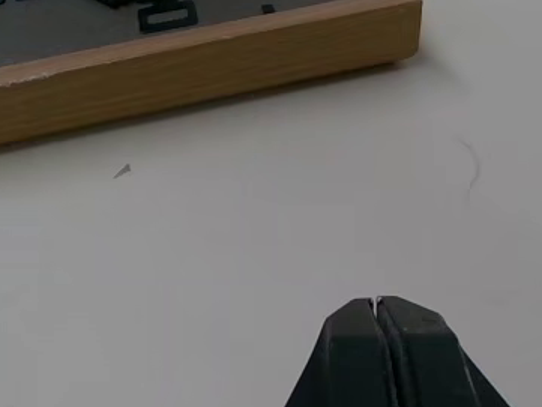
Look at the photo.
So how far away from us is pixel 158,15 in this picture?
The camera is 0.208 m from pixel 158,15.
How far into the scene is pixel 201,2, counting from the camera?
Pixel 201,2 sits about 0.211 m away.
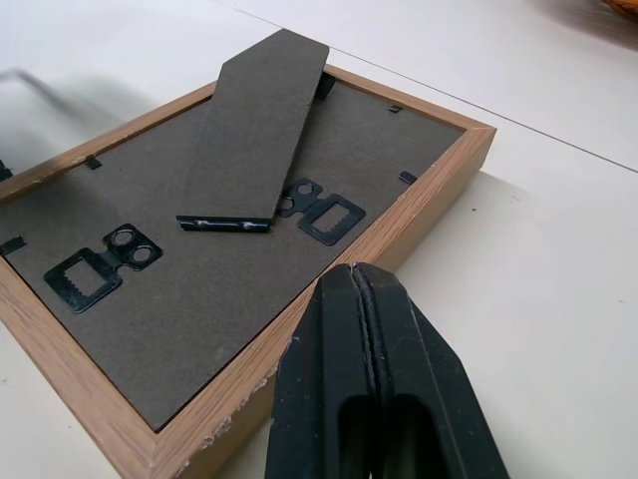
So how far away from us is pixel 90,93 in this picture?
The camera is 0.237 m from pixel 90,93.
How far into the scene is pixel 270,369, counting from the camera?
Pixel 270,369 sits about 0.093 m away.
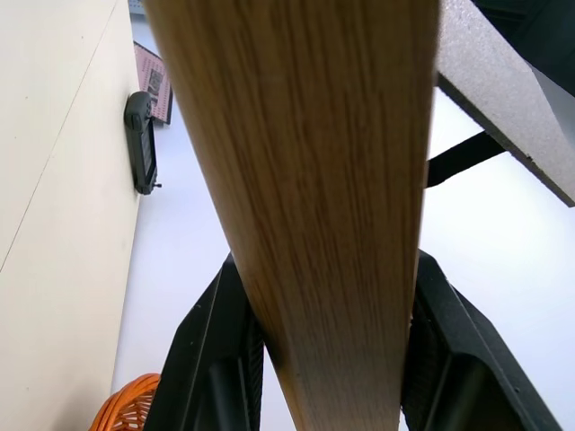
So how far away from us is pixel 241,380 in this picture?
The camera is 0.060 m from pixel 241,380.
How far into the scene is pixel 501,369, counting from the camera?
Pixel 501,369 sits about 0.056 m away.
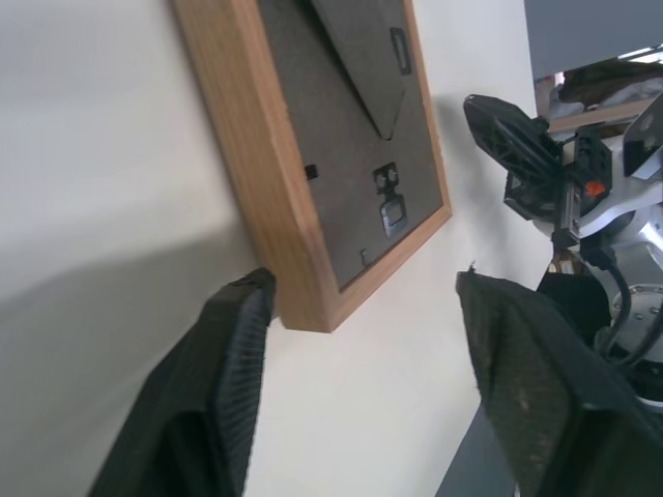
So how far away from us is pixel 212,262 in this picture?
The camera is 0.114 m from pixel 212,262.
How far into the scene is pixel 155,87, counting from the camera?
Pixel 155,87 sits about 0.103 m away.
